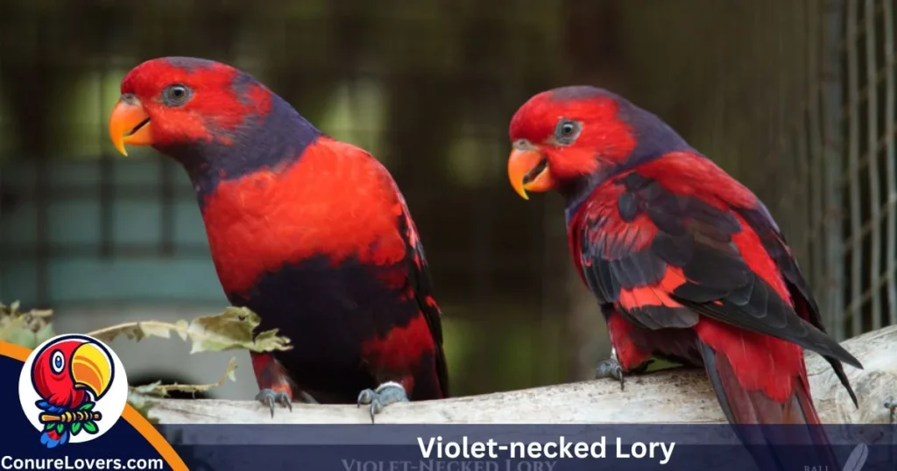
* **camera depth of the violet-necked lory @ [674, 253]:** 32 inches.
